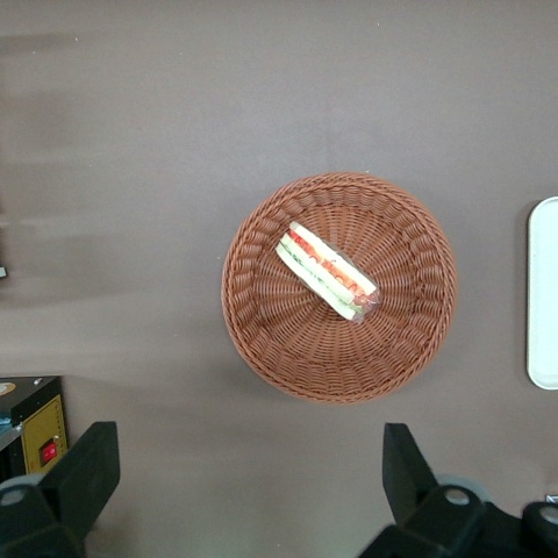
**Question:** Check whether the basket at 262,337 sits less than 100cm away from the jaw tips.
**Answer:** Yes.

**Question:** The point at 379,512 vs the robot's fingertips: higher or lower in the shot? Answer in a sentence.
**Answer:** In the shot, the point at 379,512 appears lower than the robot's fingertips.

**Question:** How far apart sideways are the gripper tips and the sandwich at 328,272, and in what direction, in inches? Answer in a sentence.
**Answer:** Centering the tool tip on the sandwich at 328,272 calls for a sideways translation of 2.4in to the right.

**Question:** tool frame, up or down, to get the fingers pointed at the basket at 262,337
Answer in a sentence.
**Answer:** For pointing at the basket at 262,337, the required vertical shift in the tool frame is down.

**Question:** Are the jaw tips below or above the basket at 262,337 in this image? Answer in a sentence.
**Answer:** The jaw tips appear below the basket at 262,337 in the image.

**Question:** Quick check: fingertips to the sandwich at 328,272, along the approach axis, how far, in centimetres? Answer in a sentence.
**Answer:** The fingertips would draw level with the sandwich at 328,272 after a forward move of 36.3cm.

